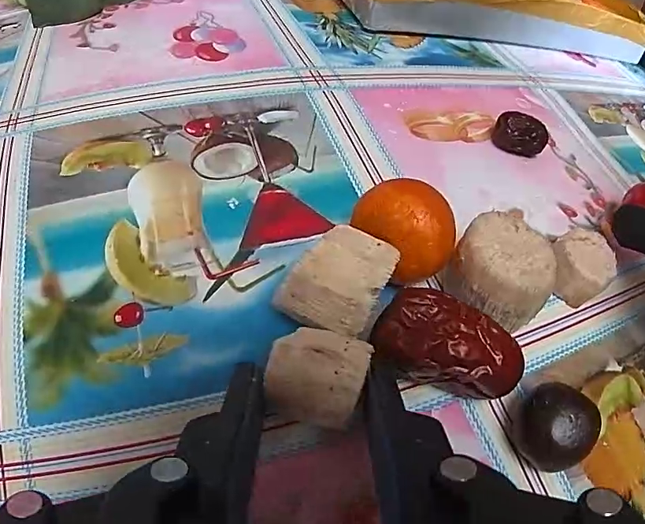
**Please tell me the depth of the large red date seen at x=448, y=343 as seen from the camera. Answer in millimetres.**
122 millimetres

**what depth is the dark round fruit seen at x=561, y=426 at
Answer in millimetres.**
116 millimetres

**For this image, determine the depth of the pale cut chunk seen at x=318, y=375. Answer in millimetres.**
108 millimetres

**From the camera, how far is pixel x=211, y=238 (millimetres)?**
158 millimetres

**Which is nearer to us in this shot, pixel x=112, y=163 or pixel x=173, y=279?**
pixel x=173, y=279

**Estimate depth: pixel x=309, y=177. Answer in millimetres.**
182 millimetres

